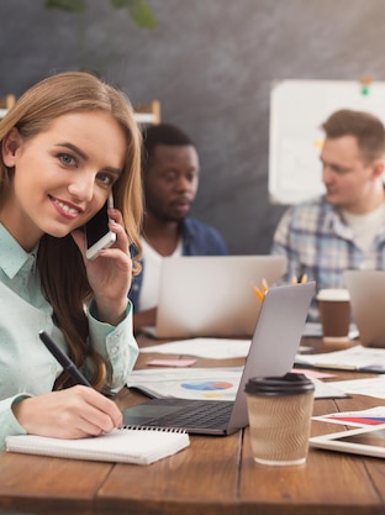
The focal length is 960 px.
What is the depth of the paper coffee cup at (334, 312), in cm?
247.7
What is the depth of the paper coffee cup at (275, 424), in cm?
103.3
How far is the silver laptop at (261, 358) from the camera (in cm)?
124.8
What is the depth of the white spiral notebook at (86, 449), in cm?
109.2
